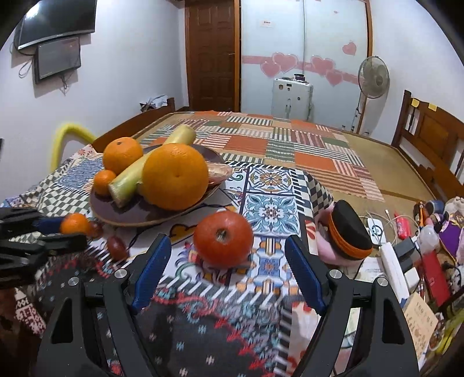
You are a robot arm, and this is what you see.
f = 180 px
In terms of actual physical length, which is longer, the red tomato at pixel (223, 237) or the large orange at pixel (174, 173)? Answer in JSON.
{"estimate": "large orange"}
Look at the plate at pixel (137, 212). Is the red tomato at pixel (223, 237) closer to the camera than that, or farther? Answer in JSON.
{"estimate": "closer"}
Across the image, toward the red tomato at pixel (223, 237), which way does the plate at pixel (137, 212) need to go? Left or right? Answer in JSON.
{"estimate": "right"}
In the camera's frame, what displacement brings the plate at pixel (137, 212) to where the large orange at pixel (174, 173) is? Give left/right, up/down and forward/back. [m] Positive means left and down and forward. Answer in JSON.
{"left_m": -0.057, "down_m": -0.038, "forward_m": -0.040}
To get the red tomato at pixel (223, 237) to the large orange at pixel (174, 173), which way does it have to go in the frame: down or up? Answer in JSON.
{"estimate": "up"}
